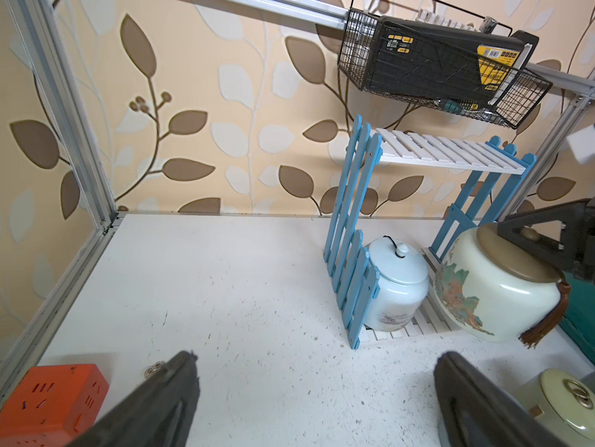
(1) Depth estimate for point column 337, row 328, please. (Unit: millimetres) Number only.
Solution: 433
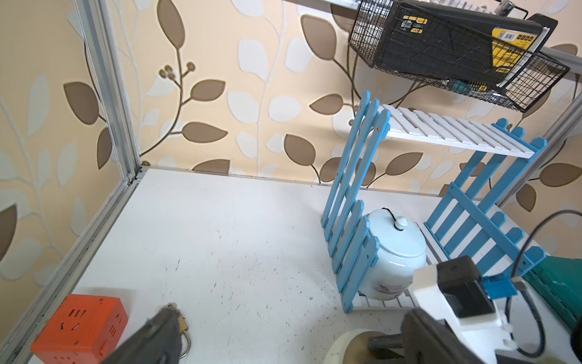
(2) Depth estimate for point column 296, row 125, please. (Unit: millimetres) Number only.
Solution: 606
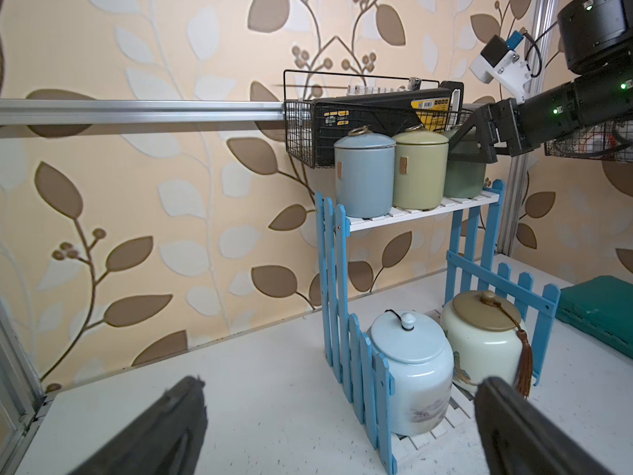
(3) Depth estimate for point column 168, row 230, please. (Unit: millimetres) Number only.
Solution: 538
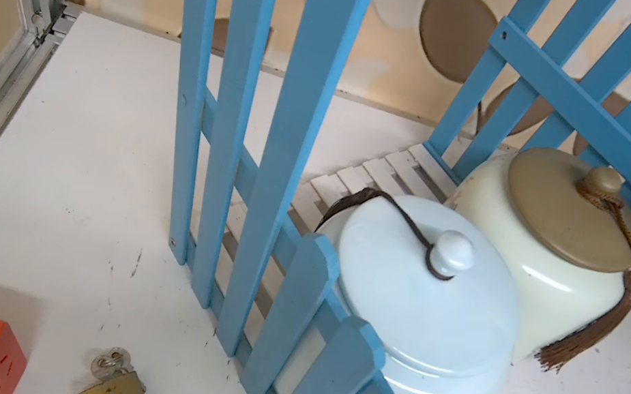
(4) Depth estimate for point column 591, row 186, please. (Unit: millimetres) Number only.
Solution: 323
